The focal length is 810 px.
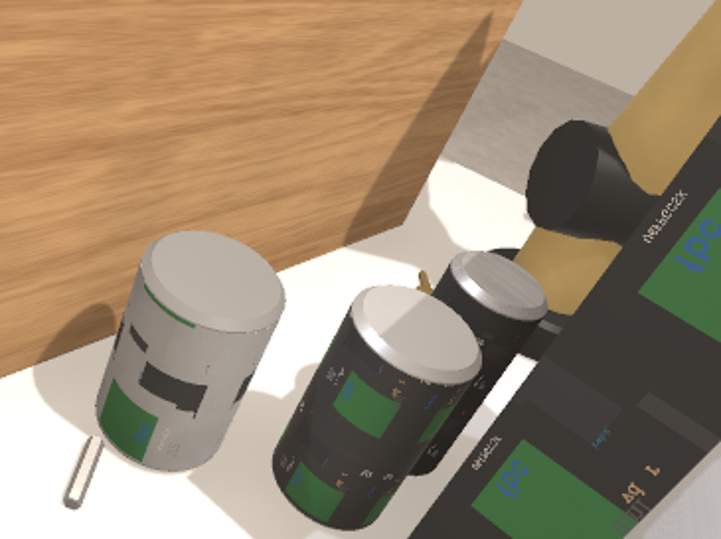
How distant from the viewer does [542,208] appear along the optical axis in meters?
0.62

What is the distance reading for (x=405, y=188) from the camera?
0.69 metres

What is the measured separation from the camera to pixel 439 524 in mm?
376

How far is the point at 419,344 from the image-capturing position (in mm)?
391
